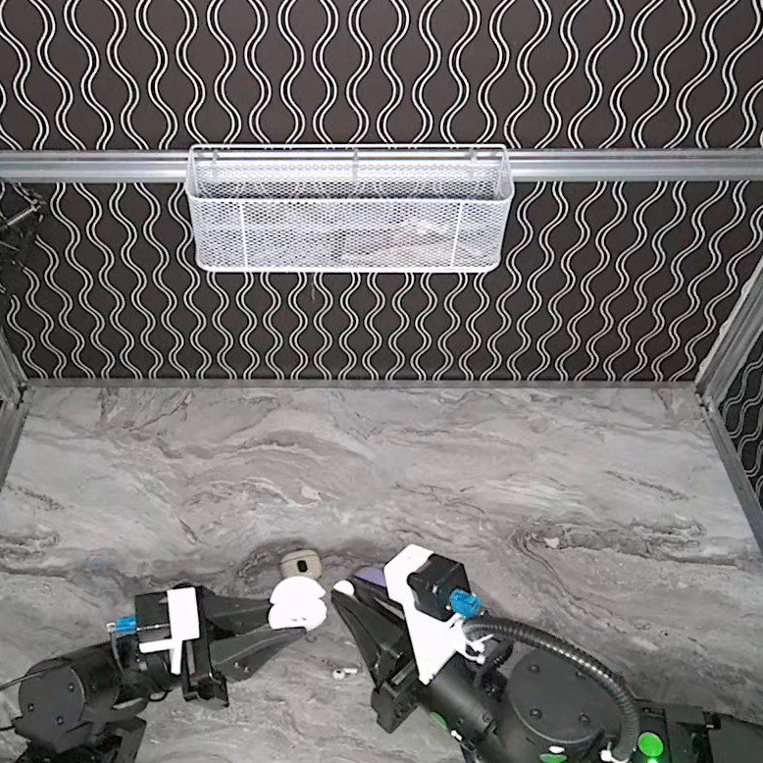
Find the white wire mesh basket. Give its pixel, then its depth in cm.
(254, 210), 103.9 cm
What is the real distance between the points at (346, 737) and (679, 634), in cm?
45.5
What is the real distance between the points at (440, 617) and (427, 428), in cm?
73.4
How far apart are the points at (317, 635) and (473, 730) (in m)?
0.18
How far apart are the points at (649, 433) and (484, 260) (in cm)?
45.7
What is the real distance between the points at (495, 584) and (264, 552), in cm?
32.1
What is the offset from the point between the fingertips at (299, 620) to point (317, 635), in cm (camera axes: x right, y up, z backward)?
1.5, -1.4, -0.2
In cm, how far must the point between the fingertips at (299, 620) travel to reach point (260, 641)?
3.9
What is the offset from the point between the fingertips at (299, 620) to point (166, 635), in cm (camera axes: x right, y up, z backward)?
-9.8, 0.5, 7.4
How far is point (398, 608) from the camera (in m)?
0.48
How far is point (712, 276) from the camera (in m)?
1.10
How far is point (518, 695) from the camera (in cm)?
42.4
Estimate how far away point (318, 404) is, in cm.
120.5
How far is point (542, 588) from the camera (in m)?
1.00
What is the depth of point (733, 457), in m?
1.20
